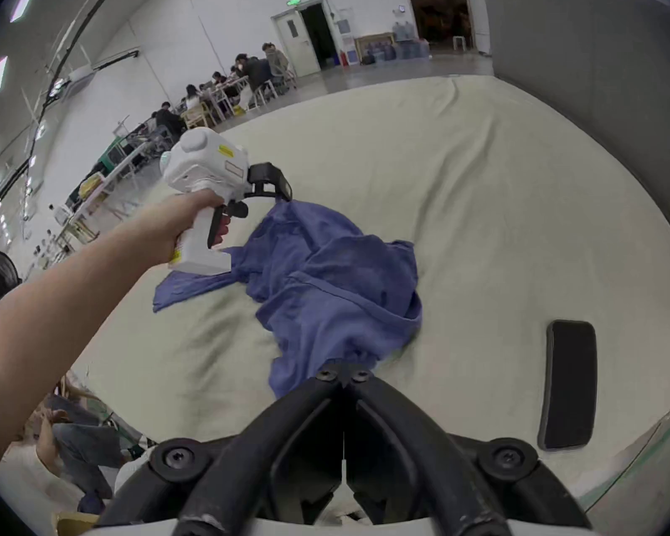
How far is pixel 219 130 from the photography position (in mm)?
3805

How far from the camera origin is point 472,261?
0.937ft

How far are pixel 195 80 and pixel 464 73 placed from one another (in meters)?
7.45

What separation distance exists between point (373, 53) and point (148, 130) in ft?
20.27

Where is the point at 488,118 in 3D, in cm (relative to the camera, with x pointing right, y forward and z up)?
(43.6, 49.3, 42.2)

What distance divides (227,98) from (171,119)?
1467 millimetres

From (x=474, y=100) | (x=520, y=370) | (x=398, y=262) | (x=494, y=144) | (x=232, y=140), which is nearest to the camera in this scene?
(x=520, y=370)

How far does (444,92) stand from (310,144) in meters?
0.59

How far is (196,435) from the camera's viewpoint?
0.24 m

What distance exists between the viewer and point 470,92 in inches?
25.38

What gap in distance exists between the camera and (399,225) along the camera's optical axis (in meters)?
0.36

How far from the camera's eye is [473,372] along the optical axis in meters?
0.21

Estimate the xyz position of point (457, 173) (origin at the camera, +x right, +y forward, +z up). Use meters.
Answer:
(0.234, 0.393, 0.179)

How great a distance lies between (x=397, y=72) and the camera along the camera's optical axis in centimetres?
325.1

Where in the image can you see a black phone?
(568, 382)

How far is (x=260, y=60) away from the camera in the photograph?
3.22m

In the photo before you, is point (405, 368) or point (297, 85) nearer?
point (405, 368)

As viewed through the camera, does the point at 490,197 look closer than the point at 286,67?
Yes
